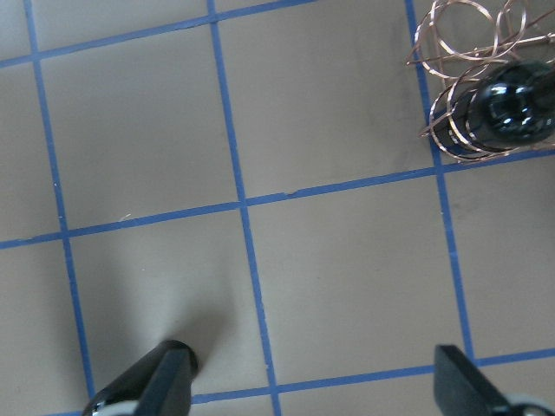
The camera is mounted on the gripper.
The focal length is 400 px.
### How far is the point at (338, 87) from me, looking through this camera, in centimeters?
49.8

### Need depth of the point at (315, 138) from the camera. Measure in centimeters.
50.1

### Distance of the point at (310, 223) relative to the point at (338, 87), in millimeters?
173

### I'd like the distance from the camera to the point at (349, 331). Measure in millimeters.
500

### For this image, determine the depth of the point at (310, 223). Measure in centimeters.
50.3

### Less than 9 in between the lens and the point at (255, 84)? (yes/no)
No.

